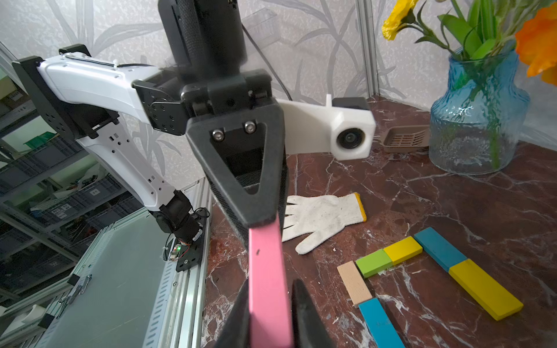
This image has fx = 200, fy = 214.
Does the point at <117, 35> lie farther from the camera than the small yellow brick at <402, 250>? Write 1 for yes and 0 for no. 1
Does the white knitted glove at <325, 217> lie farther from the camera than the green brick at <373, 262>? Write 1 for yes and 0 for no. 1
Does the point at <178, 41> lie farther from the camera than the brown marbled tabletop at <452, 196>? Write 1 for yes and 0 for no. 0
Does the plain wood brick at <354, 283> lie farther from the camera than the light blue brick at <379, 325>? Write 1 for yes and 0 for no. 1
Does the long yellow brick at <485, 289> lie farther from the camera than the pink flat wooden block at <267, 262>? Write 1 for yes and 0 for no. 1
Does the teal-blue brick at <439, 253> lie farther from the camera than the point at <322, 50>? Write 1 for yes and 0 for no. 0
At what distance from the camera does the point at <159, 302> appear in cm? It's about 45.4 centimetres away.
